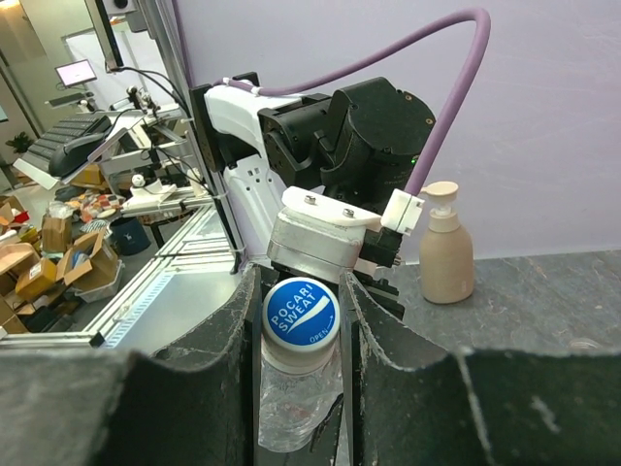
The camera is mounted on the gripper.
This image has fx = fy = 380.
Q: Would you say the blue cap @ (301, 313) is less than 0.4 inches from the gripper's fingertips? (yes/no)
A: no
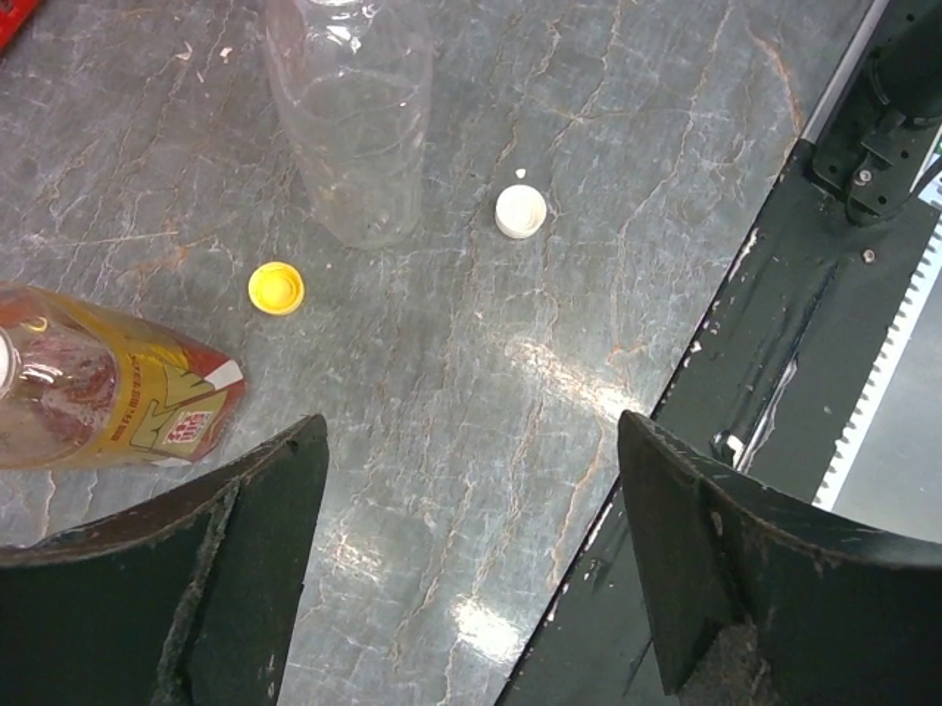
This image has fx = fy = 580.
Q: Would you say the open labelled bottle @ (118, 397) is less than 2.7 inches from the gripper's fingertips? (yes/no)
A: no
